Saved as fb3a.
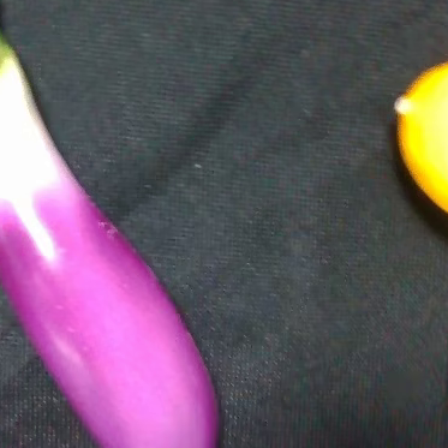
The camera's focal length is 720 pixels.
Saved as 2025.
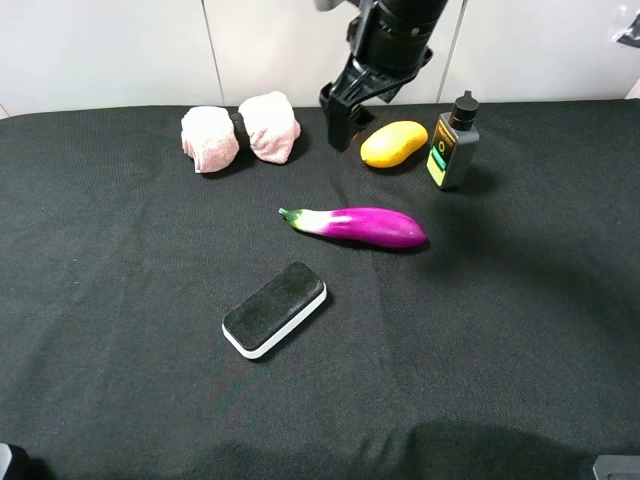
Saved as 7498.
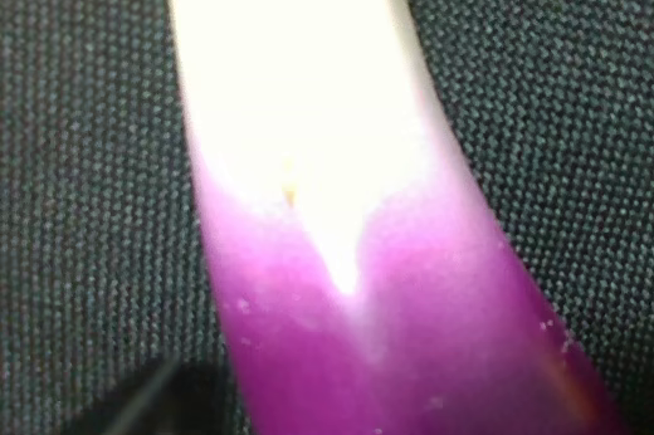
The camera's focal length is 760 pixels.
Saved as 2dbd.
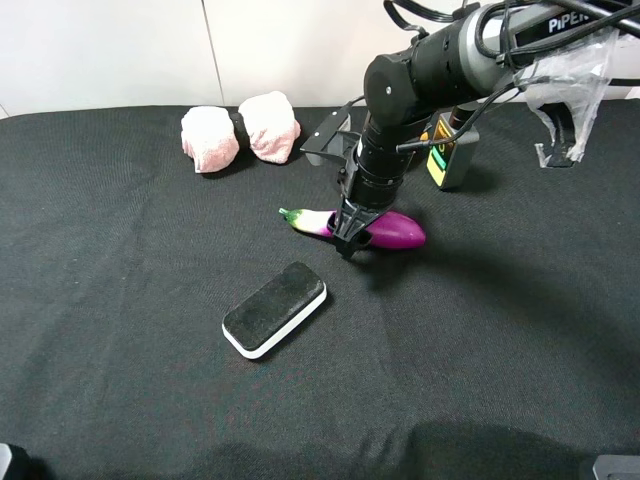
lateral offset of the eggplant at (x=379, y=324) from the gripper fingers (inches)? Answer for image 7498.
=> 0.3 inches to the left
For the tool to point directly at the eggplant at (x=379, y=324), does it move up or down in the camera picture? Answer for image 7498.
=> Up
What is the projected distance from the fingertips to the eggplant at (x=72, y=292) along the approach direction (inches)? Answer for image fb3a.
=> 4.1 inches
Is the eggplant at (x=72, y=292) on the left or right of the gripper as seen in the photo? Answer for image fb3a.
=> Left
